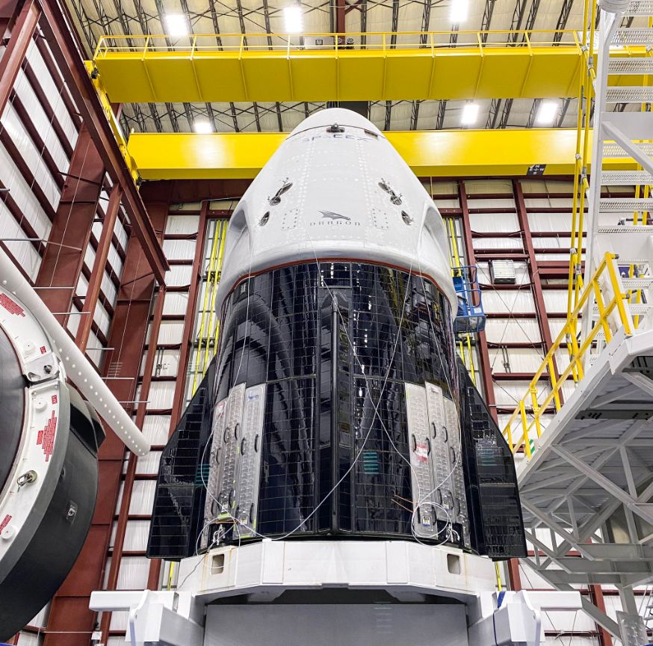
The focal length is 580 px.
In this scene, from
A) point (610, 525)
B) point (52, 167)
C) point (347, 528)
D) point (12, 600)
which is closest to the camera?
point (12, 600)

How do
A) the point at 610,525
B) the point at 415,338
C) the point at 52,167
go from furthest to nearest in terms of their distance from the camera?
the point at 52,167, the point at 610,525, the point at 415,338

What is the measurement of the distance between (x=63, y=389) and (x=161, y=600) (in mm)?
1885

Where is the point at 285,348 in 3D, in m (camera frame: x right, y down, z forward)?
(-0.41, 0.26, 5.82)

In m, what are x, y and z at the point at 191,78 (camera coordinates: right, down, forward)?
(-3.40, -6.15, 14.75)

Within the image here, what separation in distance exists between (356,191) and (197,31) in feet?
52.1

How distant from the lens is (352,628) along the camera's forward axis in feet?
16.2

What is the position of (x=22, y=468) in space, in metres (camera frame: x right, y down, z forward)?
(-1.95, 0.93, 3.74)

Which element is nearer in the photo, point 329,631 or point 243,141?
point 329,631

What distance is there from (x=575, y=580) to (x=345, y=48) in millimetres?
16890

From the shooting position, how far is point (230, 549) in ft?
16.5

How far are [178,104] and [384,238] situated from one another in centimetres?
1713

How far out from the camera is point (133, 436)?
13141 millimetres

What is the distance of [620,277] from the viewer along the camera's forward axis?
696 centimetres

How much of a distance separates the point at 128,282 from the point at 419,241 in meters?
12.8

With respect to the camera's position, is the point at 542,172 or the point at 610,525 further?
the point at 542,172

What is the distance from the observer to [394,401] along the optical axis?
5.58 metres

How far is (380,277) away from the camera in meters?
6.25

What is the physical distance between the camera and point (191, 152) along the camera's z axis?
676 inches

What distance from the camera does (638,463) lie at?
9273 millimetres

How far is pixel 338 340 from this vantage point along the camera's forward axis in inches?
225

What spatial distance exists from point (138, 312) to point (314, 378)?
1287cm
